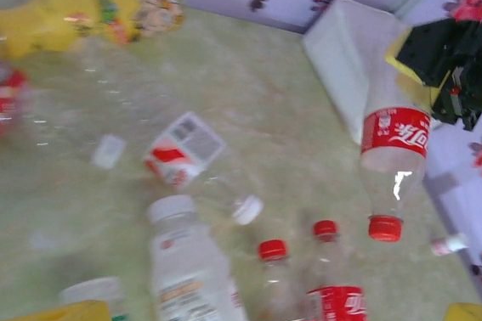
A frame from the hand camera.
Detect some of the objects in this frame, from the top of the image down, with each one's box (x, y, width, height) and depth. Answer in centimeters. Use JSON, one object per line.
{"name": "clear plastic bottle", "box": [72, 37, 191, 187], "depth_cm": 30.5}
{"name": "clear plastic bottle", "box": [20, 88, 84, 76], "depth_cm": 30.3}
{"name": "clear plastic bottle", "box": [409, 234, 59, 27], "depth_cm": 55.5}

